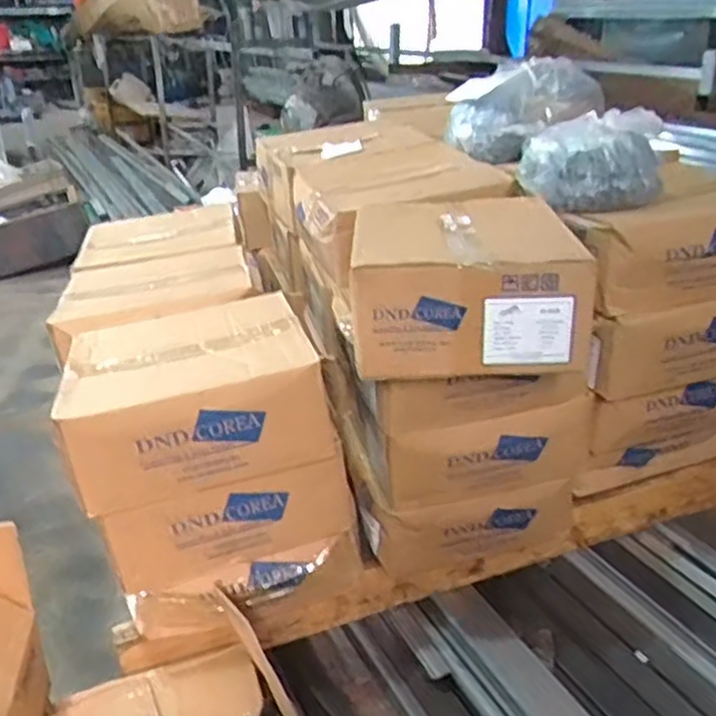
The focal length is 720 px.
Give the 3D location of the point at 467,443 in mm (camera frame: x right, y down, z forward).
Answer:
(153, 119, 1005)

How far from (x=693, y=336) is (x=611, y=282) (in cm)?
14.4

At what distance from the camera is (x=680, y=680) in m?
1.048

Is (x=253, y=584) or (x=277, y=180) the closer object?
(x=253, y=584)

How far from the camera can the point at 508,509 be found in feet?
3.492

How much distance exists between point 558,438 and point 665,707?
399mm

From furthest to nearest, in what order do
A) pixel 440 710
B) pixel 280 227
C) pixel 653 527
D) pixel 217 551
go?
1. pixel 280 227
2. pixel 653 527
3. pixel 440 710
4. pixel 217 551

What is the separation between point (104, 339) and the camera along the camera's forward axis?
1.006 metres

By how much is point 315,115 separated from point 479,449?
157.7cm

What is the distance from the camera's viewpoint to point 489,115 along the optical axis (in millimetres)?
1286

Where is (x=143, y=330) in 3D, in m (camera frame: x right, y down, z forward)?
(-0.302, -0.039, 1.021)

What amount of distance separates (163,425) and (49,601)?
0.672 m

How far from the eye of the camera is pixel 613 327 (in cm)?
102.5

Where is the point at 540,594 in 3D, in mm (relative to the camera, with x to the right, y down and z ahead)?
(299, 388, 1190)

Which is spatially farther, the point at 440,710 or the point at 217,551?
the point at 440,710

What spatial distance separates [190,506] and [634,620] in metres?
0.729

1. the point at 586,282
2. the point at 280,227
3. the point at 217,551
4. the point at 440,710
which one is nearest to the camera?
the point at 586,282

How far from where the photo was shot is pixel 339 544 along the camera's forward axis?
1.015 meters

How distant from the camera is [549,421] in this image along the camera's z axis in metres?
1.039

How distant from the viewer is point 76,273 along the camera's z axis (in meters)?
1.342

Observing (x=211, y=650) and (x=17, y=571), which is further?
(x=211, y=650)

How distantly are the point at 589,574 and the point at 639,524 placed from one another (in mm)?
148

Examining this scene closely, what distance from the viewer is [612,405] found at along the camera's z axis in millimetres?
1117
